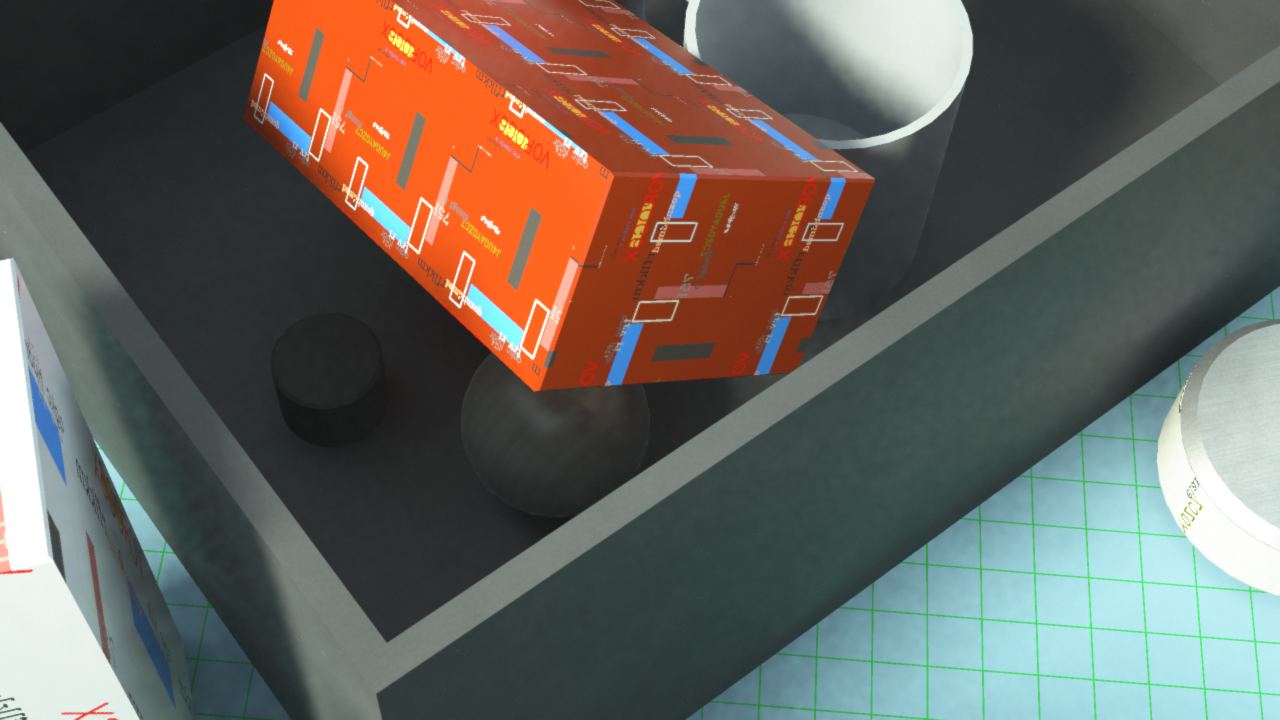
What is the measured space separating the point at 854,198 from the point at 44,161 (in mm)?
297

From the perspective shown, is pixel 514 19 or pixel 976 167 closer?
pixel 514 19

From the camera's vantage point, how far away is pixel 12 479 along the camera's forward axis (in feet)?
1.212

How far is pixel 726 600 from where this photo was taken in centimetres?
50.3

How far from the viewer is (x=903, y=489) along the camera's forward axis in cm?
53.5

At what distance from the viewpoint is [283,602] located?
0.435 meters

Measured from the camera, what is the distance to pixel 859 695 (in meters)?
0.574

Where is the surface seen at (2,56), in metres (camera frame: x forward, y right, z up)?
(0.617, -0.204, 0.097)

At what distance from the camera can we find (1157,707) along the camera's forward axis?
22.66 inches

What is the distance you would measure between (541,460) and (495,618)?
15.4 cm

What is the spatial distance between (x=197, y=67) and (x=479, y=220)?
0.230 meters

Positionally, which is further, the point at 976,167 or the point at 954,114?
the point at 976,167

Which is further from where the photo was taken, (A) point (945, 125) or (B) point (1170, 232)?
(A) point (945, 125)

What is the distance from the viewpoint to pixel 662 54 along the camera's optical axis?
555 millimetres

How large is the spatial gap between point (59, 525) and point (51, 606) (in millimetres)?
16

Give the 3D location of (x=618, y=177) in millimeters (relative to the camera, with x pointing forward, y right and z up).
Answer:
(454, -5, 43)

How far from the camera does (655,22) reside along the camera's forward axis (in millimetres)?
697
